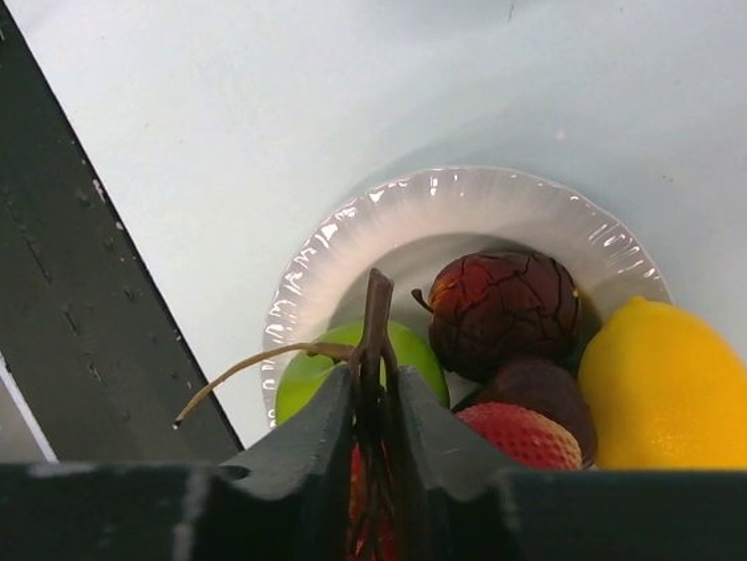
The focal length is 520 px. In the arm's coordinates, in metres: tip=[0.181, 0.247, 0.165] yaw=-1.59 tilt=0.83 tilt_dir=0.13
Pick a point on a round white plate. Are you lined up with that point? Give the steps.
Round white plate: pixel (481, 193)
Going straight down, the gripper lands at: (375, 374)
Error right in the image: about 0.033 m
Error up in the image: about 0.069 m
Image right, in the arm's axes = (cos(yaw), sin(yaw)) = (cos(-1.59), sin(-1.59)) = (-0.019, -1.000)
Image up, in the arm's axes = (-sin(yaw), cos(yaw)) = (1.000, -0.019)
Move = error right * image right + error up * image up = 0.033 * (-0.019, -1.000) + 0.069 * (1.000, -0.019) = (0.068, -0.034) m
New position = tip + move = (0.181, 0.247) + (0.068, -0.034) = (0.249, 0.213) m
Distance to move = sqrt(0.068^2 + (-0.034)^2) = 0.076 m
Lined up (within 0.02 m)? 0.076 >= 0.02, so no
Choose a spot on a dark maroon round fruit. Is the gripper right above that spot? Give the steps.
Dark maroon round fruit: pixel (504, 306)
Going straight down, the gripper lands at: (375, 374)
Error right in the image: about 0.041 m
Error up in the image: about 0.016 m
Image right, in the arm's axes = (cos(yaw), sin(yaw)) = (cos(-1.59), sin(-1.59)) = (-0.019, -1.000)
Image up, in the arm's axes = (-sin(yaw), cos(yaw)) = (1.000, -0.019)
Move = error right * image right + error up * image up = 0.041 * (-0.019, -1.000) + 0.016 * (1.000, -0.019) = (0.015, -0.041) m
New position = tip + move = (0.181, 0.247) + (0.015, -0.041) = (0.196, 0.206) m
Distance to move = sqrt(0.015^2 + (-0.041)^2) = 0.044 m
Lined up (within 0.02 m)? 0.044 >= 0.02, so no
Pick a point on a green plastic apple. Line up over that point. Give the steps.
Green plastic apple: pixel (297, 376)
Going straight down, the gripper lands at: (375, 374)
Error right in the image: about -0.049 m
Error up in the image: about -0.015 m
Image right, in the arm's axes = (cos(yaw), sin(yaw)) = (cos(-1.59), sin(-1.59)) = (-0.019, -1.000)
Image up, in the arm's axes = (-sin(yaw), cos(yaw)) = (1.000, -0.019)
Move = error right * image right + error up * image up = -0.049 * (-0.019, -1.000) + (-0.015) * (1.000, -0.019) = (-0.014, 0.049) m
New position = tip + move = (0.181, 0.247) + (-0.014, 0.049) = (0.167, 0.296) m
Distance to move = sqrt((-0.014)^2 + 0.049^2) = 0.051 m
Lined up already (within 0.02 m)? 0.051 >= 0.02, so no
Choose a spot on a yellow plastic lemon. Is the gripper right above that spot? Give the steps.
Yellow plastic lemon: pixel (673, 386)
Going straight down, the gripper lands at: (375, 374)
Error right in the image: about 0.101 m
Error up in the image: about -0.012 m
Image right, in the arm's axes = (cos(yaw), sin(yaw)) = (cos(-1.59), sin(-1.59)) = (-0.019, -1.000)
Image up, in the arm's axes = (-sin(yaw), cos(yaw)) = (1.000, -0.019)
Move = error right * image right + error up * image up = 0.101 * (-0.019, -1.000) + (-0.012) * (1.000, -0.019) = (-0.014, -0.101) m
New position = tip + move = (0.181, 0.247) + (-0.014, -0.101) = (0.167, 0.146) m
Distance to move = sqrt((-0.014)^2 + (-0.101)^2) = 0.102 m
Lined up (within 0.02 m)? 0.102 >= 0.02, so no
